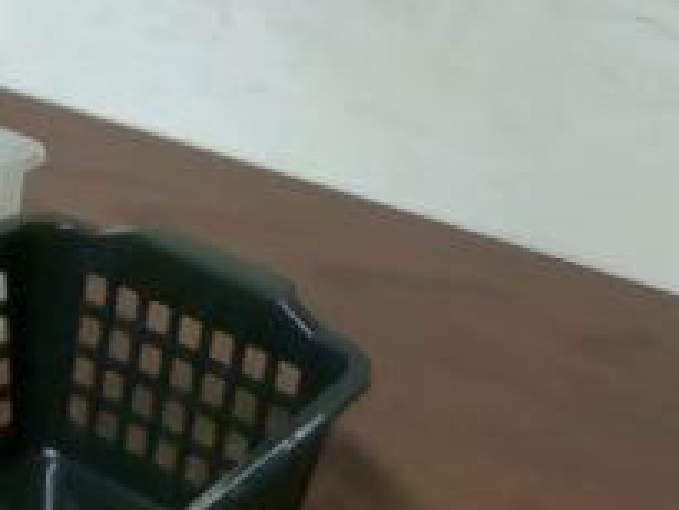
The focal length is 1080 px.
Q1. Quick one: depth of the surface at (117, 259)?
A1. It's roughly 0.351m from the lens.

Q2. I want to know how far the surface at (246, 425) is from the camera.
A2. 0.339m from the camera.

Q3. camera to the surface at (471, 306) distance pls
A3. 0.539m from the camera.

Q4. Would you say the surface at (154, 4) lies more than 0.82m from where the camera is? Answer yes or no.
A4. no

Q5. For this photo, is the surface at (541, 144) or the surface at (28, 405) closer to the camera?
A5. Closer: the surface at (28, 405)

